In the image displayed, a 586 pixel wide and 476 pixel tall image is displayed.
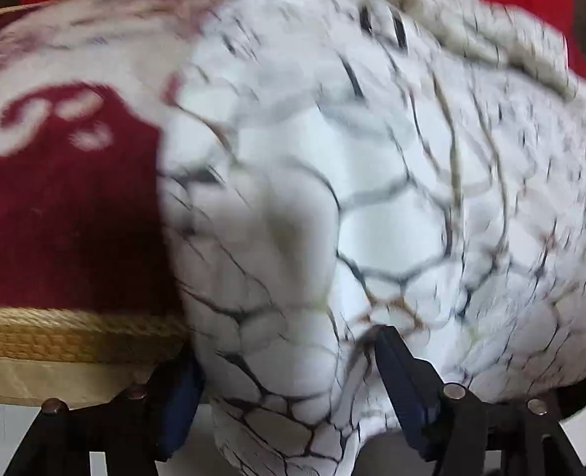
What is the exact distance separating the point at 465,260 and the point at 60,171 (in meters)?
0.185

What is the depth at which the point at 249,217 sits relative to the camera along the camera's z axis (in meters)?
0.081

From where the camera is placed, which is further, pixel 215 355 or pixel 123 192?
pixel 123 192

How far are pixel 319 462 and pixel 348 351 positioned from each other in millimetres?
50

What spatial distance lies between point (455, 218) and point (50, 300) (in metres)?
0.166

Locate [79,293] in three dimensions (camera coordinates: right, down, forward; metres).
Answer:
(-0.084, 0.021, 0.097)

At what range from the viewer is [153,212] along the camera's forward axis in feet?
0.358

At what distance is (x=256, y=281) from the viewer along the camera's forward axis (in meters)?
0.081

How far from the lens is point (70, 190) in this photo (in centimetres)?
10.7

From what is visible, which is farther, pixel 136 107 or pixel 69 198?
pixel 136 107

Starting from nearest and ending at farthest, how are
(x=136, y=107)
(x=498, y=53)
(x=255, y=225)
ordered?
(x=255, y=225), (x=136, y=107), (x=498, y=53)

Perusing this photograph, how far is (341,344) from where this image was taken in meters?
0.088

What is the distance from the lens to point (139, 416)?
0.197ft

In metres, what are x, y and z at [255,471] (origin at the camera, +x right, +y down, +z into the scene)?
(-0.015, 0.094, 0.097)

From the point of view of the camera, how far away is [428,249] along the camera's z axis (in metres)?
0.099

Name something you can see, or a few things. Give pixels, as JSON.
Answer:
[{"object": "large white garment", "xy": [393, 188]}]

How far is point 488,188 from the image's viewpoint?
11.8 cm
